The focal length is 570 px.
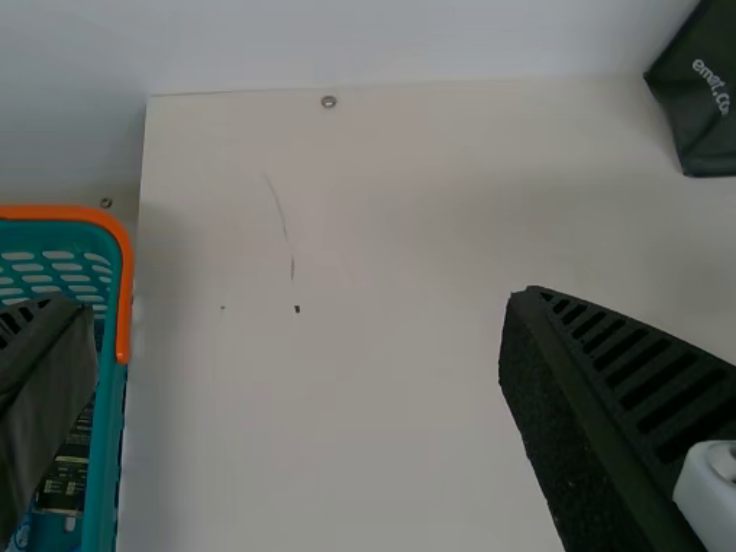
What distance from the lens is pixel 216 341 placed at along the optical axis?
0.425 metres

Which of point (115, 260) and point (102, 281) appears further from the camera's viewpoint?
point (102, 281)

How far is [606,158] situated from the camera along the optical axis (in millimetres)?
522

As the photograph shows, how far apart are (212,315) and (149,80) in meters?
0.230

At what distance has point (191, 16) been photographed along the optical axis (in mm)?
441

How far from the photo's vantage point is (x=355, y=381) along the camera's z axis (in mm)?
421

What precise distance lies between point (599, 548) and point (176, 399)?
371mm

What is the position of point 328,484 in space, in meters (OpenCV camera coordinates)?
(-0.028, 0.143, 0.391)

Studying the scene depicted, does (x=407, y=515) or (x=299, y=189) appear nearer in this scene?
(x=407, y=515)

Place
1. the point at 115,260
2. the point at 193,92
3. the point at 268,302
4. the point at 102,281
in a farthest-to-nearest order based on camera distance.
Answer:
the point at 193,92, the point at 102,281, the point at 268,302, the point at 115,260

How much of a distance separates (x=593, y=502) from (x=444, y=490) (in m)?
0.338

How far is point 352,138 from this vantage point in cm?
51.0

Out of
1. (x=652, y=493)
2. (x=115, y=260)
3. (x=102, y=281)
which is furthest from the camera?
(x=102, y=281)

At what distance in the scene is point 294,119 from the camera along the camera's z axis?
513 millimetres

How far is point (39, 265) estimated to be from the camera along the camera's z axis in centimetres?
45.7

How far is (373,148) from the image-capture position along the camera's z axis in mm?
507

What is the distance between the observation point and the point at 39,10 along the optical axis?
0.415 metres

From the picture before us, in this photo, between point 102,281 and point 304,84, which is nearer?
point 102,281

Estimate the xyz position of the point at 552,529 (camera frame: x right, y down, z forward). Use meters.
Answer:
(0.124, 0.171, 0.392)

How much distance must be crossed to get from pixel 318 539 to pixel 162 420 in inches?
5.32

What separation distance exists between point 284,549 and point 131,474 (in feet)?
0.382

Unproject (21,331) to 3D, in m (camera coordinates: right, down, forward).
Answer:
(-0.061, 0.010, 0.096)

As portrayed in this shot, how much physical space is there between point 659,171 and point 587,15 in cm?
15.4
